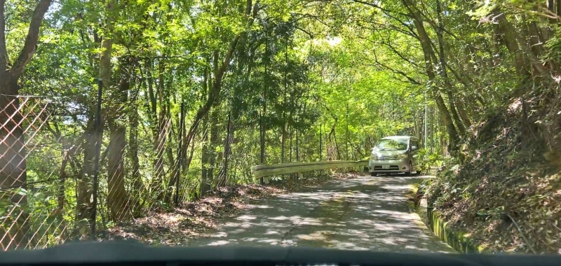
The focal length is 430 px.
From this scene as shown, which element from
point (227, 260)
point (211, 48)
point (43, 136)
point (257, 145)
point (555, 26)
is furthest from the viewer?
point (257, 145)

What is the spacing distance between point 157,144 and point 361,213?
14.0 feet

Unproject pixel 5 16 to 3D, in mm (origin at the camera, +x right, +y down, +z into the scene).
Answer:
(-5896, -2508, 9203)

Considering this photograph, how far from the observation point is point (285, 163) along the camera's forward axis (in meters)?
14.3

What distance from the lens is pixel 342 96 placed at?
22.6 m

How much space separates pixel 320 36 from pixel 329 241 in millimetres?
11277

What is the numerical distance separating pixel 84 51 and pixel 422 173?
1626 cm

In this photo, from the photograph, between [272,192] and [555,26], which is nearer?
[555,26]

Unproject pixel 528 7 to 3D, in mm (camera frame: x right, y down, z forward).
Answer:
(2897, -1471, 5008)

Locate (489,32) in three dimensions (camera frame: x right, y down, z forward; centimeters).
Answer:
(388, -187, 797)

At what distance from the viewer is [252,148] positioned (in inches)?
575

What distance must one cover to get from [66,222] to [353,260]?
14.7 feet

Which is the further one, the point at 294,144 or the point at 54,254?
the point at 294,144

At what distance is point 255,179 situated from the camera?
1345cm

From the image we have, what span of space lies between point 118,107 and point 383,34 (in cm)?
1024

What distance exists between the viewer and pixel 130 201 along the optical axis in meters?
7.55

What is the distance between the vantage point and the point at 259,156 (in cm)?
1522

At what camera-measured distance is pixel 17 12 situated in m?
9.29

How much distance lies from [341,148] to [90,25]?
73.7 feet

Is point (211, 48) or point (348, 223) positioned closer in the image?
point (348, 223)

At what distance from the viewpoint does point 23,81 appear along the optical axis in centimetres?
704

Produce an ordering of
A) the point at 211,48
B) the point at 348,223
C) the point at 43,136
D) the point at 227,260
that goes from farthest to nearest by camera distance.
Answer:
the point at 211,48 > the point at 348,223 > the point at 43,136 > the point at 227,260

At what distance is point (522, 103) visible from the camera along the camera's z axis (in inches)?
247
